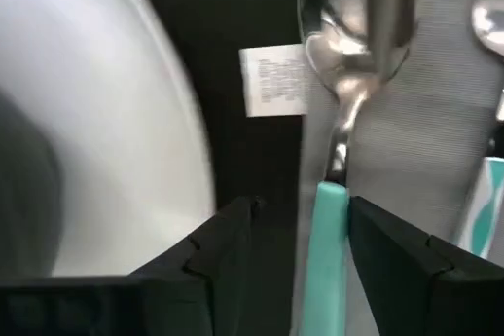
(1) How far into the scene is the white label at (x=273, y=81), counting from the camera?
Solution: approximately 0.112 m
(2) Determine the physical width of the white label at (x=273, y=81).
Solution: approximately 0.023 m
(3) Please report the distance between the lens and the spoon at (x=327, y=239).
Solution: approximately 0.107 m
